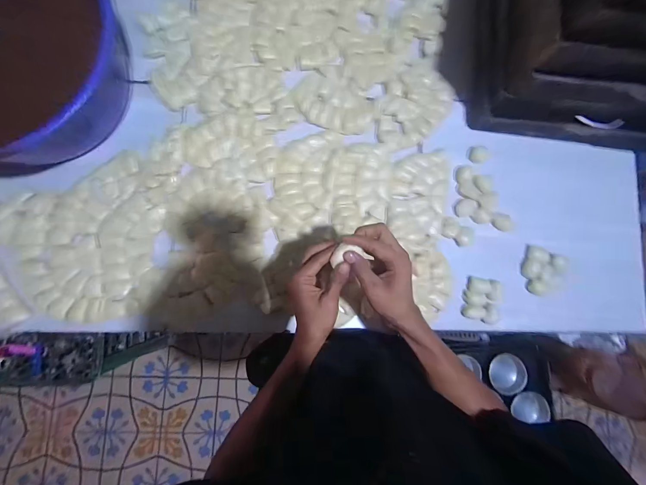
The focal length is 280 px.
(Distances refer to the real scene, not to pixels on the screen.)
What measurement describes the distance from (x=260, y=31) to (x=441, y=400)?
2.463ft

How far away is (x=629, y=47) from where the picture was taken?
1.457ft

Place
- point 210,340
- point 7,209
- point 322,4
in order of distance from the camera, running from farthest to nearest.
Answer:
point 210,340 > point 322,4 > point 7,209

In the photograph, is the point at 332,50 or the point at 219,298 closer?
the point at 219,298

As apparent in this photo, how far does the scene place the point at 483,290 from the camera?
0.568 metres

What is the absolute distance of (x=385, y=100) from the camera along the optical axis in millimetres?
588

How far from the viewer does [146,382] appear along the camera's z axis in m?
1.344

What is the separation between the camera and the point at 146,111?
1.911 feet

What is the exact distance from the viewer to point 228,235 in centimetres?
53.8

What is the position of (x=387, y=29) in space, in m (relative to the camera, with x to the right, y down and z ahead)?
(0.142, -0.467, 0.609)

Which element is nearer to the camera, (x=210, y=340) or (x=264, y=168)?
(x=264, y=168)

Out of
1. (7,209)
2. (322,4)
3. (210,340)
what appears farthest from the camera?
(210,340)

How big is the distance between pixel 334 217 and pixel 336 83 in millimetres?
282

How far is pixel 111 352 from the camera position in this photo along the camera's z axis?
712 mm

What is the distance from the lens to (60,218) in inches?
20.80

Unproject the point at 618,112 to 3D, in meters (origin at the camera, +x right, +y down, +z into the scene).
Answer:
(0.573, -0.251, 0.540)

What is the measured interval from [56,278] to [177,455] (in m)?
1.285

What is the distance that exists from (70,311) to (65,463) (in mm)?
1394

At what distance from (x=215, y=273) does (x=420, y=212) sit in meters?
0.426

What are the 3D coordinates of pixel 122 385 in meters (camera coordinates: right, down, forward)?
(-0.963, 0.689, 1.338)

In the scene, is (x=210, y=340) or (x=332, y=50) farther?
(x=210, y=340)

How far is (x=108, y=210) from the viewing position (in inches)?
21.09

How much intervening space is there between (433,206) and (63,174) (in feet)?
2.377
